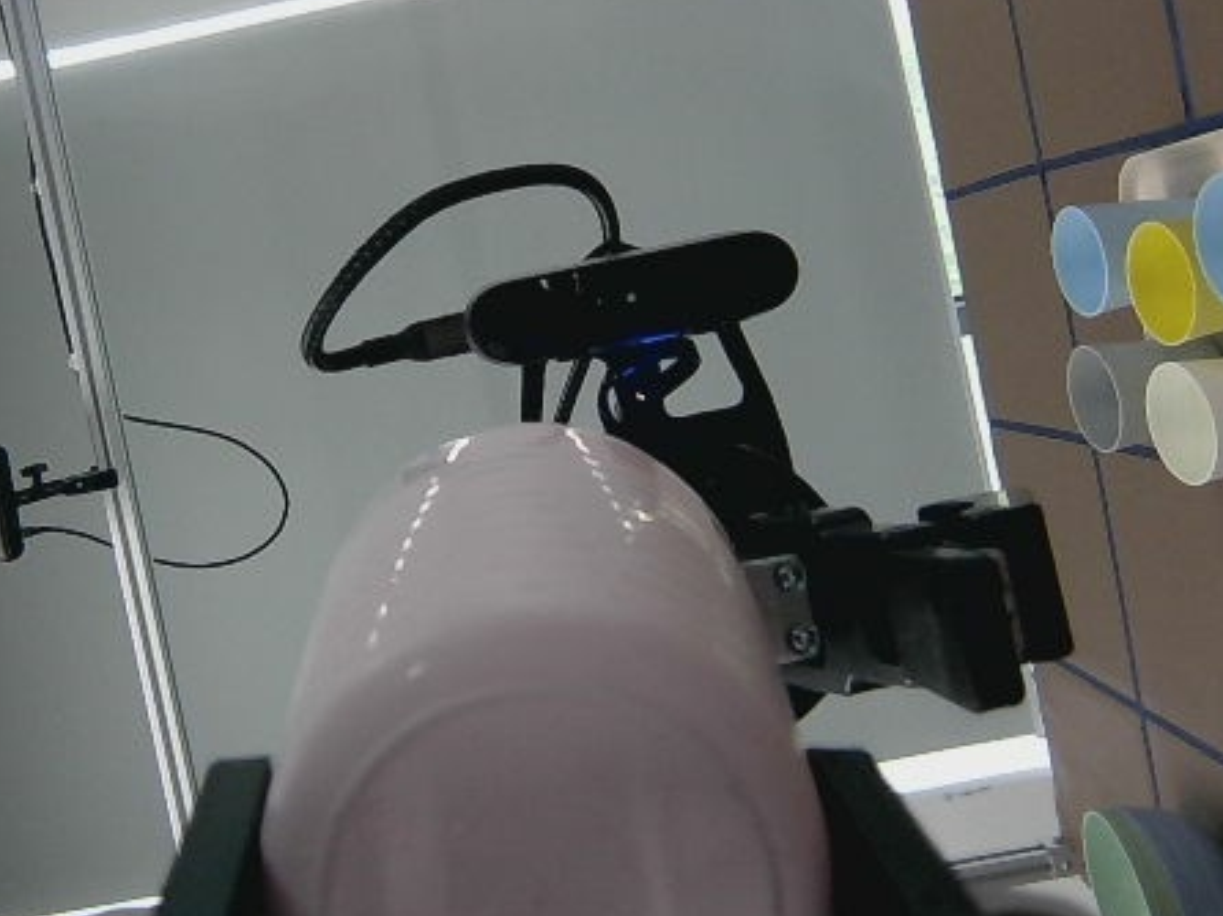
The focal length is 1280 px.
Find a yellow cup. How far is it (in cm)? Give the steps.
Pixel: (1180, 308)
Edges: (1149, 224), (1205, 337)
Apparent span = √((1205 - 1149)² + (337 - 224)²) = 126 px
Physical span ≈ 7.5 cm
Depth = focal length · physical span / apparent span = 1280 · 7.5 / 126 = 76.2 cm
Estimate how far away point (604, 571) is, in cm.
14.8
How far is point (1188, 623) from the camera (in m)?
0.994
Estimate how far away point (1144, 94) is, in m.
0.900
